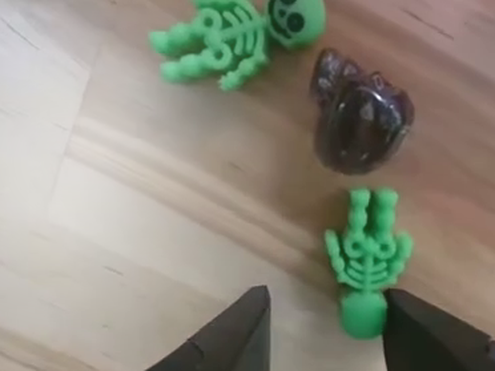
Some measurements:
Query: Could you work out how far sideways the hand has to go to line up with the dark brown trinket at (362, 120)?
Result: The lateral move that lines the hand up with the dark brown trinket at (362, 120) is 0.002 meters right.
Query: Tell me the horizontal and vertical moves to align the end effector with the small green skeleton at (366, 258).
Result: The horizontal and vertical correction to target the small green skeleton at (366, 258) is 0.006 meters right and 0.017 meters up.
